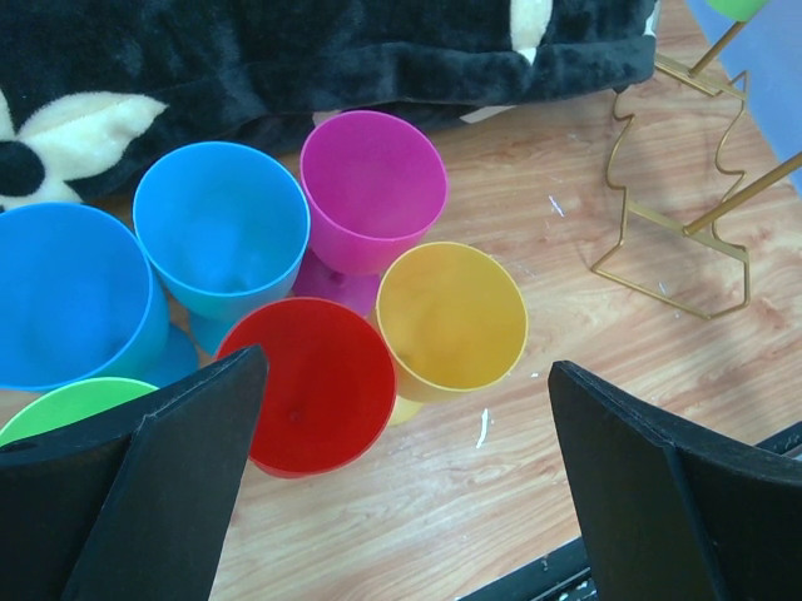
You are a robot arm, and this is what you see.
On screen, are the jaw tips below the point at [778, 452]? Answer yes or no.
no

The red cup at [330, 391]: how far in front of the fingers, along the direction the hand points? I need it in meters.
~0.067 meters

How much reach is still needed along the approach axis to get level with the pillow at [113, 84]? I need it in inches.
~7.0 inches

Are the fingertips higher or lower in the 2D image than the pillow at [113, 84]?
lower

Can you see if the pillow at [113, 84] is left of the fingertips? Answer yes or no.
yes

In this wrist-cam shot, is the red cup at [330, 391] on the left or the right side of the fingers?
left

